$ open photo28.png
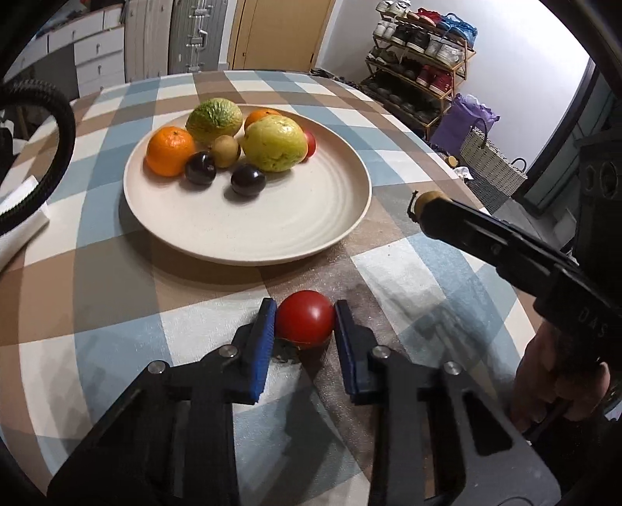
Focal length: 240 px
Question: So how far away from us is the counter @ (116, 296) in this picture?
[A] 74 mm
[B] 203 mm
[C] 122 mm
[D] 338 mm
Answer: [C] 122 mm

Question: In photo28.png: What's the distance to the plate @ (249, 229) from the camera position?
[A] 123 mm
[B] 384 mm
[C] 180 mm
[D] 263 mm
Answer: [C] 180 mm

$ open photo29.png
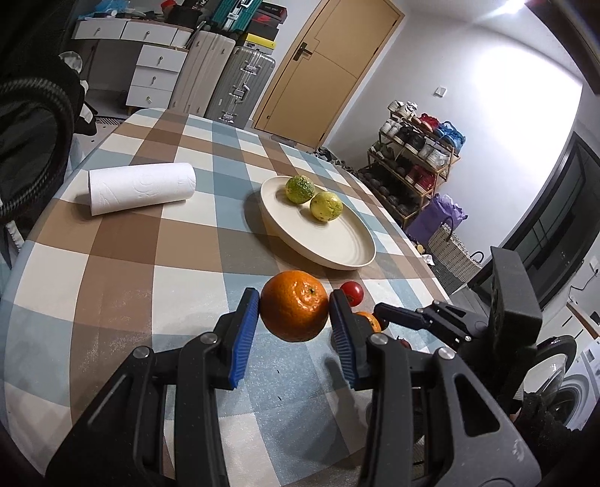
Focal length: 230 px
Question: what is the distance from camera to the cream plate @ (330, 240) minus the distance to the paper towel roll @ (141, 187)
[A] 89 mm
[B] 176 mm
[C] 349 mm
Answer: [B] 176 mm

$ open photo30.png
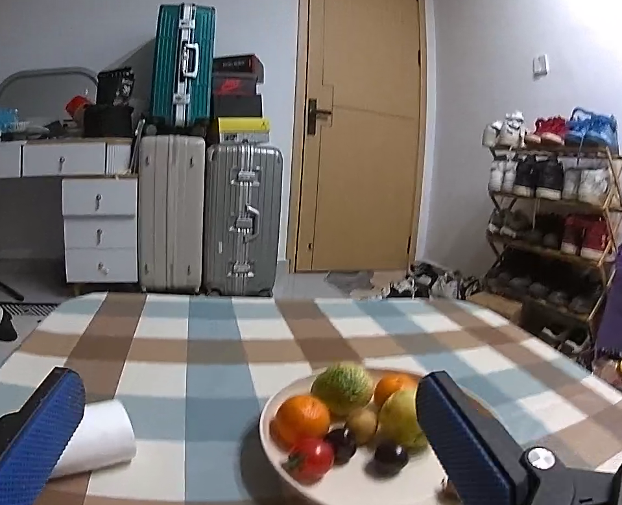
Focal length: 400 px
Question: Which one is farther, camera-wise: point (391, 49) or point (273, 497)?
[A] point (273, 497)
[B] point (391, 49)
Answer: [B] point (391, 49)

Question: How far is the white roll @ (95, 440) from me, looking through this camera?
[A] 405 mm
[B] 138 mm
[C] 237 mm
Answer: [C] 237 mm

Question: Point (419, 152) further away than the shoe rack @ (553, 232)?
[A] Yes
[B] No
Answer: [A] Yes

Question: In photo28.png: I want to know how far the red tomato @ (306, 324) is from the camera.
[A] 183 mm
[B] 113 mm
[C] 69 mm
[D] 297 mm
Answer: [B] 113 mm

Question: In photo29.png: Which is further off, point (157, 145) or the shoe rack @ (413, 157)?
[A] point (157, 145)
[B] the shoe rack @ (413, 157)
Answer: [B] the shoe rack @ (413, 157)

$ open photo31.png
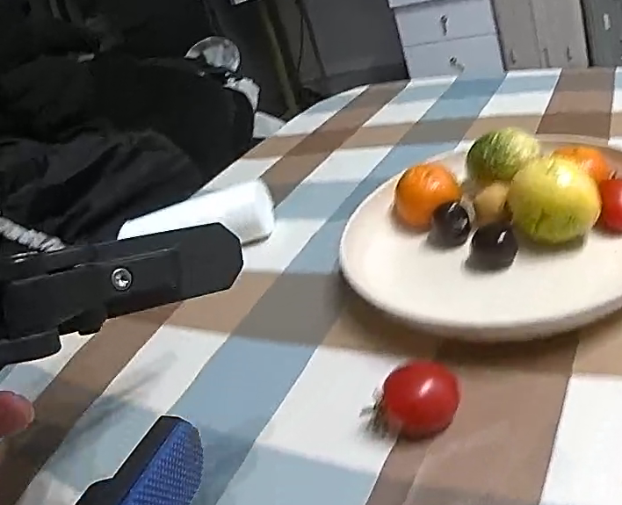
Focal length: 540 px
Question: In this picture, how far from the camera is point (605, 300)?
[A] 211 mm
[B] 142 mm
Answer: [A] 211 mm

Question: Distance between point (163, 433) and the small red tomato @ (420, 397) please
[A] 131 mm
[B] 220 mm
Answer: [A] 131 mm

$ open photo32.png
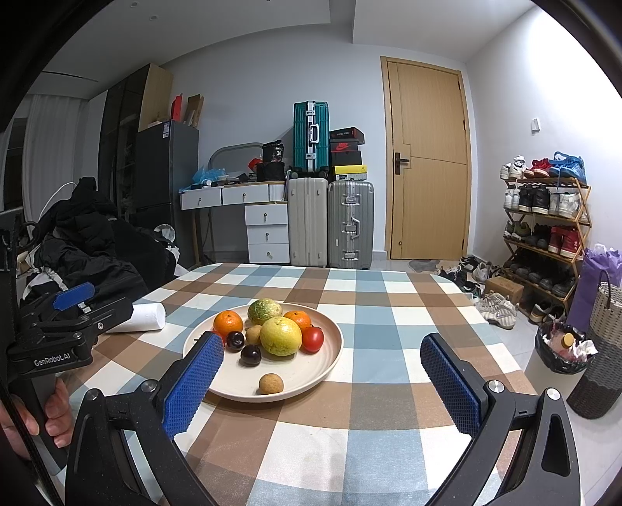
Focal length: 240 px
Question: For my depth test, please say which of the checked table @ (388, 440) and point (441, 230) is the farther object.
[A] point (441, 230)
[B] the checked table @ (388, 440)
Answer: [A] point (441, 230)

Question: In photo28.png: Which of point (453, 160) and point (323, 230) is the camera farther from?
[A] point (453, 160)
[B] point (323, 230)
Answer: [A] point (453, 160)

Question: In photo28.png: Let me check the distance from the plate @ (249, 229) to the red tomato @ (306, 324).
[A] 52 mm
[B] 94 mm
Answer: [B] 94 mm

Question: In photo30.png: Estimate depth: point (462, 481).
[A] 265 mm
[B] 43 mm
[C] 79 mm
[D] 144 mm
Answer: [C] 79 mm

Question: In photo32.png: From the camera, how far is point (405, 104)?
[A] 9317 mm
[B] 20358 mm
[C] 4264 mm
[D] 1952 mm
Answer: [D] 1952 mm

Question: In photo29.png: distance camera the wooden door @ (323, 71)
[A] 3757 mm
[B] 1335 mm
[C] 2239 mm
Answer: [C] 2239 mm

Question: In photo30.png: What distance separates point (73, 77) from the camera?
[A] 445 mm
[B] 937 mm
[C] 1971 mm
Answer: [C] 1971 mm

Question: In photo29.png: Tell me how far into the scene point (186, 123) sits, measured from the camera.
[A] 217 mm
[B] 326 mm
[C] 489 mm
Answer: [C] 489 mm

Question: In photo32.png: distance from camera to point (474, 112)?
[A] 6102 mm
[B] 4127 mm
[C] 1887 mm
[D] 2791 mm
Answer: [C] 1887 mm

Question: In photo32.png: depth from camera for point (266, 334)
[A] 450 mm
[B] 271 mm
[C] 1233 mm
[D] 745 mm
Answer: [B] 271 mm

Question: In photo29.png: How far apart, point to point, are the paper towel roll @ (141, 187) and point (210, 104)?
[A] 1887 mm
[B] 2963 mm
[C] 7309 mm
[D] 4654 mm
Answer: [A] 1887 mm

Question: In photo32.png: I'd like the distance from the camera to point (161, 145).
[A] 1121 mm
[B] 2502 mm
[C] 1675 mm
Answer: [C] 1675 mm

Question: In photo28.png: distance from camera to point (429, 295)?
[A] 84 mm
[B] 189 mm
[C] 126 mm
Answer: [B] 189 mm

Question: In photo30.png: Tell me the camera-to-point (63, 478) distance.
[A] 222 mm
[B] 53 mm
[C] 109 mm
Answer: [A] 222 mm

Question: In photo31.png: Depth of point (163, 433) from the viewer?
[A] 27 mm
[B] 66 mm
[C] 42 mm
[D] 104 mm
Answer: [D] 104 mm

